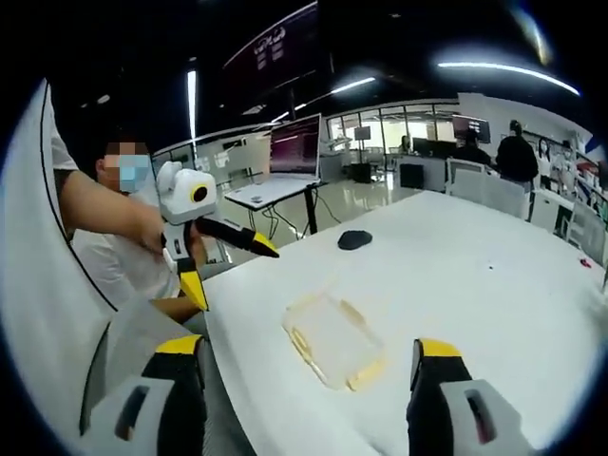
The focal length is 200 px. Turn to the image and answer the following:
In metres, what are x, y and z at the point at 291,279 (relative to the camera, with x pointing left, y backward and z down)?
(0.031, -0.450, 0.086)

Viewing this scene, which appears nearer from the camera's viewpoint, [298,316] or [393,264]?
[298,316]

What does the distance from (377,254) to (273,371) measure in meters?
0.370

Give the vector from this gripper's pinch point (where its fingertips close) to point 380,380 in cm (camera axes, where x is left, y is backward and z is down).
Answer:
(-9.0, -8.1, 13.2)

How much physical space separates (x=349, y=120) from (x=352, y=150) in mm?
952

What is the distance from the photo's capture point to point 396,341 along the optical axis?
10.24 inches

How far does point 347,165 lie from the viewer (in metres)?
4.782

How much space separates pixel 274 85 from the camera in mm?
546

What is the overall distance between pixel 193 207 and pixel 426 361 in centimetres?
28.9

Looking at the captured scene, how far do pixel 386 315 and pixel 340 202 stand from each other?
3.151m

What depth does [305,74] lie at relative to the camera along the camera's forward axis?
0.453 m

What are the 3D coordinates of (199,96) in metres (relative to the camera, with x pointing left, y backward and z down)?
(2.110, -2.784, -2.902)

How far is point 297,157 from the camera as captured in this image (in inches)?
28.40

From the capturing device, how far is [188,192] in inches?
8.85

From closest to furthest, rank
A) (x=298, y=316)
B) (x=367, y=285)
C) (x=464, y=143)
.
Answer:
(x=298, y=316) < (x=367, y=285) < (x=464, y=143)

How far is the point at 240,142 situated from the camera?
451.6 cm

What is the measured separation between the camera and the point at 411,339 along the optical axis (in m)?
0.255

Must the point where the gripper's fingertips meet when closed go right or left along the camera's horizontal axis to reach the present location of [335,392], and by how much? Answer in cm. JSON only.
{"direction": "right", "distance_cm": 2.9}

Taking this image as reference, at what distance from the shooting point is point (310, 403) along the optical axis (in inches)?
7.77

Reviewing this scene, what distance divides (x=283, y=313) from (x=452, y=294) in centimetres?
34.0

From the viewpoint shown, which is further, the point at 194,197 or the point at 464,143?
the point at 464,143

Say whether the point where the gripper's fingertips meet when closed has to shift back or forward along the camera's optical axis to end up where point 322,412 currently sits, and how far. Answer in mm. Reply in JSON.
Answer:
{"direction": "forward", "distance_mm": 55}

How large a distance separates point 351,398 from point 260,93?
906 mm

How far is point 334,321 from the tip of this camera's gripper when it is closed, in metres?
0.216

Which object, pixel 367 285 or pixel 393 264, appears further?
pixel 393 264

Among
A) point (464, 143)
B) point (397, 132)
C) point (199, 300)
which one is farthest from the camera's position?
point (397, 132)

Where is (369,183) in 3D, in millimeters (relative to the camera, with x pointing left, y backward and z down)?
(-1493, -4369, -1354)
